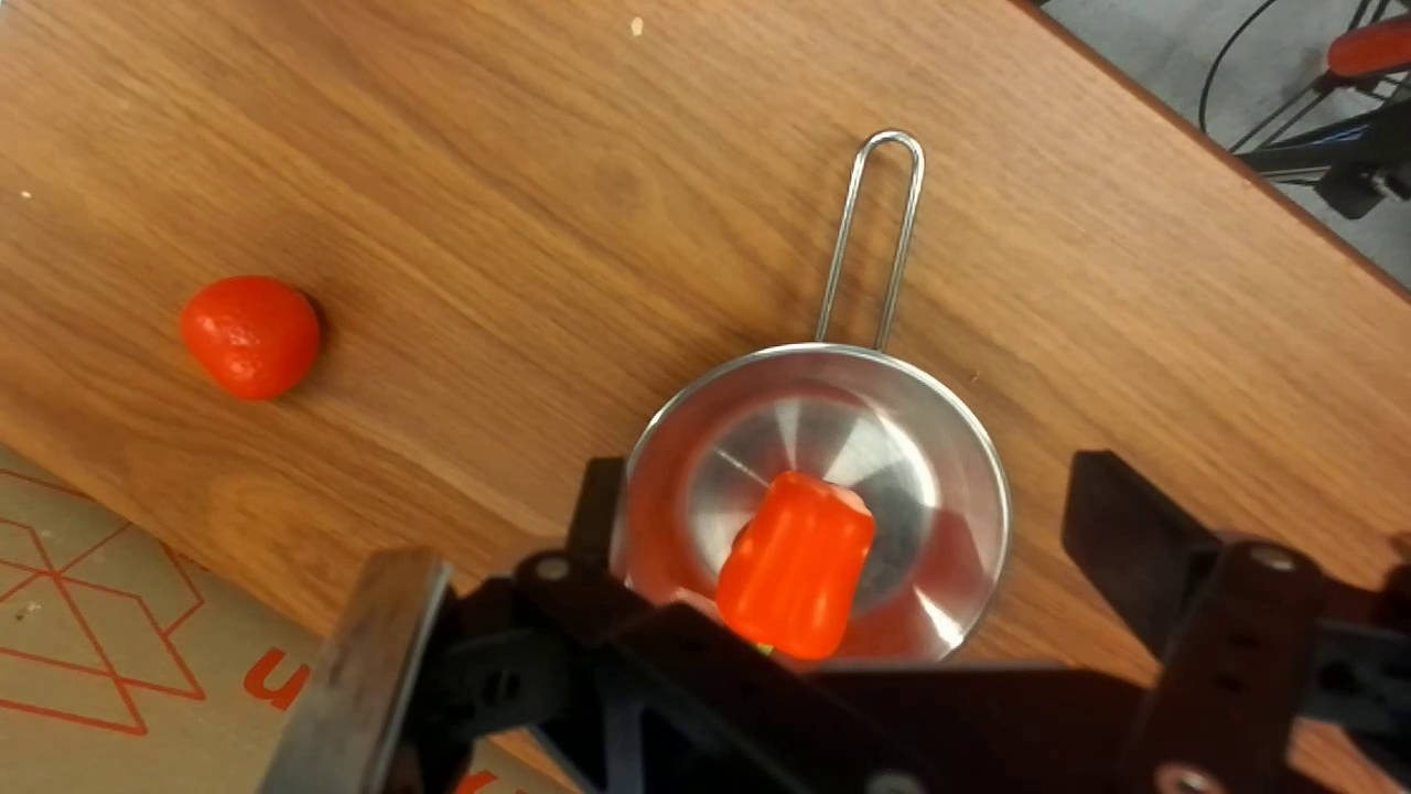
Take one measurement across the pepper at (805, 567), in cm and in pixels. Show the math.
Physical size ~ 4.1 cm
Endpoints: (734, 542), (855, 586)
Size in pixels = sqrt((855 - 734)**2 + (586 - 542)**2) = 129 px
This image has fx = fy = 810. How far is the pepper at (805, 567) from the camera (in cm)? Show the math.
Depth = focal length * physical size / size in pixels = 810 * 4.1 / 129 = 25.7 cm
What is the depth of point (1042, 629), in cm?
31.0
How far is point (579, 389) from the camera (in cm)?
29.7
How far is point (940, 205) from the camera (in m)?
0.274
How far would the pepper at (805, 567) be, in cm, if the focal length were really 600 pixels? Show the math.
Depth = focal length * physical size / size in pixels = 600 * 4.1 / 129 = 19.1 cm
